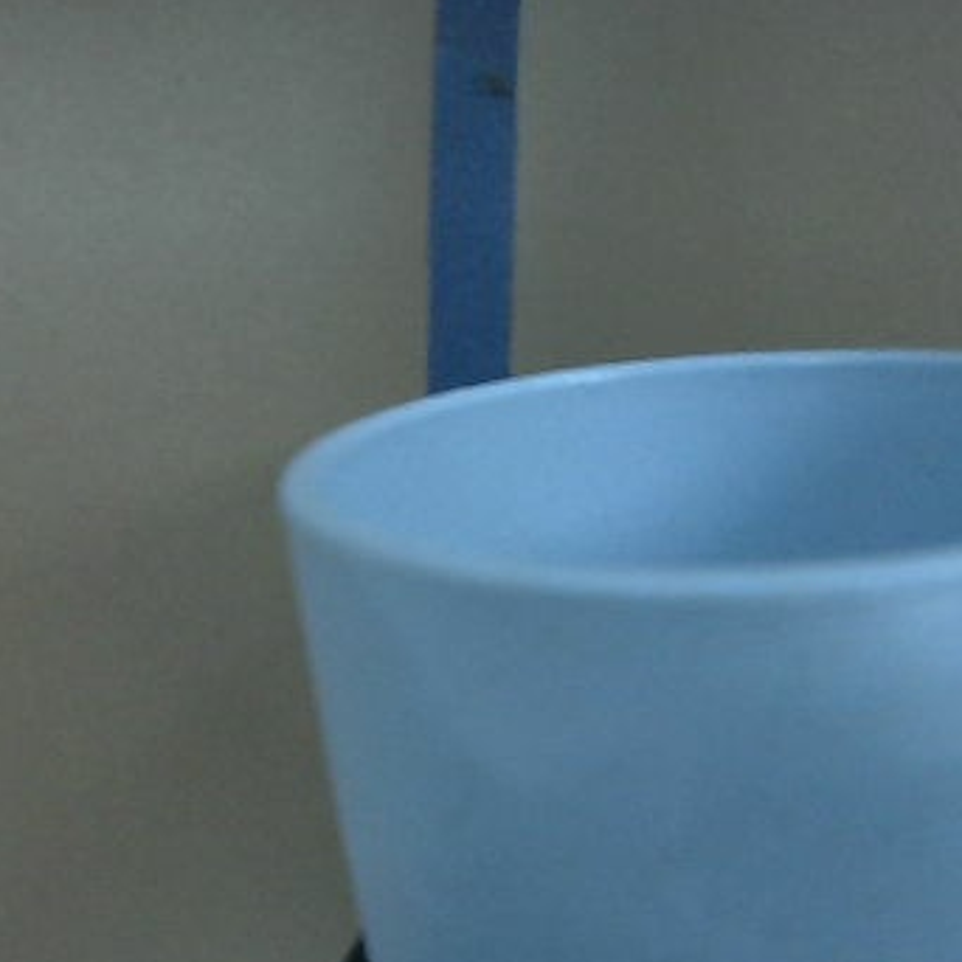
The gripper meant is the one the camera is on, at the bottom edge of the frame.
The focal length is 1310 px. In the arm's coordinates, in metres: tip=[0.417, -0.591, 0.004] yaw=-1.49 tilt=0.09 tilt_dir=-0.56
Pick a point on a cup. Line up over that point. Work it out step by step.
Cup: pixel (774, 690)
Where the gripper would land: (748, 915)
Error right in the image ~ -0.006 m
Error up in the image ~ 0.044 m
Image right, in the arm's axes = (cos(yaw), sin(yaw)) = (cos(-1.49), sin(-1.49)) = (0.081, -0.997)
Image up, in the arm's axes = (-sin(yaw), cos(yaw)) = (0.997, 0.081)
Move = error right * image right + error up * image up = -0.006 * (0.081, -0.997) + 0.044 * (0.997, 0.081) = (0.043, 0.010) m
Target = tip + move = (0.417, -0.591) + (0.043, 0.010) = (0.460, -0.581) m
Length of the move = sqrt(0.043**2 + 0.010**2) = 0.044 m
Lined up already (within 0.02 m)? 0.044 >= 0.02, so no
